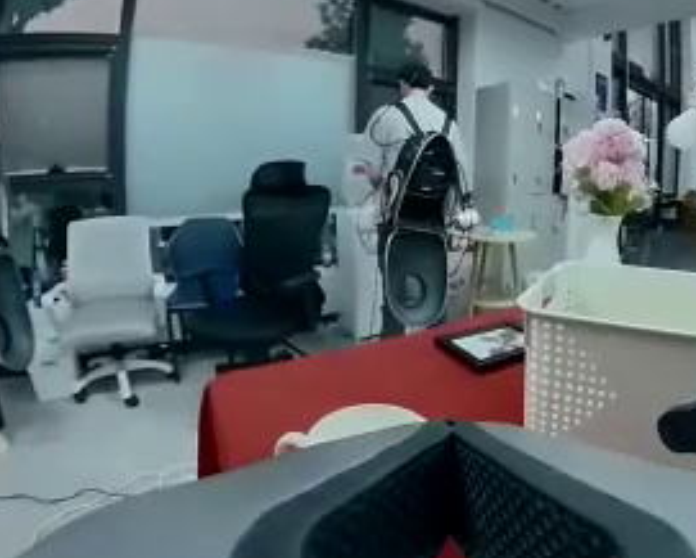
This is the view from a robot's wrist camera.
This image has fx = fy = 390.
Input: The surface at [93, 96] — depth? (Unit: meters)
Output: Around 2.19m.
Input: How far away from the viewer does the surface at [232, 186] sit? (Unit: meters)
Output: Around 2.66m.
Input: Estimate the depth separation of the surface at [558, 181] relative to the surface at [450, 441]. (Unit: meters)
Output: Around 2.87m.
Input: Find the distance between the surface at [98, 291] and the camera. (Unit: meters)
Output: Around 2.05m.
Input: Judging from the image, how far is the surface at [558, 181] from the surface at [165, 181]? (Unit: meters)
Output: Around 3.06m.
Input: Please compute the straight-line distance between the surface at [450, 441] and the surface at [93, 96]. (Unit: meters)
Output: Around 2.90m.
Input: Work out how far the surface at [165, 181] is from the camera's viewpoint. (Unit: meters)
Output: Around 2.47m.
